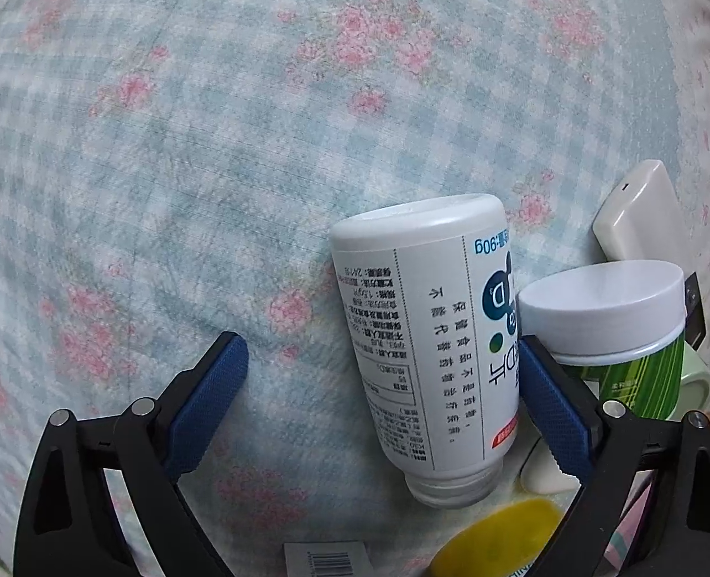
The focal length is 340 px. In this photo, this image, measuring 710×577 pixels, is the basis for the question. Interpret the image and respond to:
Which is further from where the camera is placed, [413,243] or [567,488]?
[567,488]

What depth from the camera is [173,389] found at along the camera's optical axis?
3.11 inches

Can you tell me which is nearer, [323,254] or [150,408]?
[150,408]

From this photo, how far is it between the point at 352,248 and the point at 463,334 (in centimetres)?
3.3

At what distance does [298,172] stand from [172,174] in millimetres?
42

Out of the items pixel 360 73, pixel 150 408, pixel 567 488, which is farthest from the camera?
pixel 567 488

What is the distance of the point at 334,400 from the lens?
0.365 ft

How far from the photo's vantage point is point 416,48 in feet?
0.331

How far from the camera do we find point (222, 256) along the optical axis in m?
0.099

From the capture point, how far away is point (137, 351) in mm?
97

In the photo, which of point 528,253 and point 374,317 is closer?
point 374,317

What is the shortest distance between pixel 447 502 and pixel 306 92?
0.468 feet

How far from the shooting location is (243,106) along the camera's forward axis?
94 millimetres

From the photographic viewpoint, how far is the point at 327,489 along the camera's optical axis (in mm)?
116

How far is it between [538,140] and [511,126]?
0.014m

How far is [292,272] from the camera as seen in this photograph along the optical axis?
10.4 centimetres

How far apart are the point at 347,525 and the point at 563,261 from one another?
14.4 cm

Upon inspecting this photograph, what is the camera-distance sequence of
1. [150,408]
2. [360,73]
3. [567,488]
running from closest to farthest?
[150,408]
[360,73]
[567,488]

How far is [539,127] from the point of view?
0.367 feet

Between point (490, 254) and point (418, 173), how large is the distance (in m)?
0.045

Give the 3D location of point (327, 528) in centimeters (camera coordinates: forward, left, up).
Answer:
(12.0, 1.4, -10.4)

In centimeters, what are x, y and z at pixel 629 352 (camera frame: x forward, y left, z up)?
(6.8, -7.3, -2.0)

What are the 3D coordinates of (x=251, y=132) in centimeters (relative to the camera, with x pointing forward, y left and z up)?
(9.6, 3.4, 4.8)
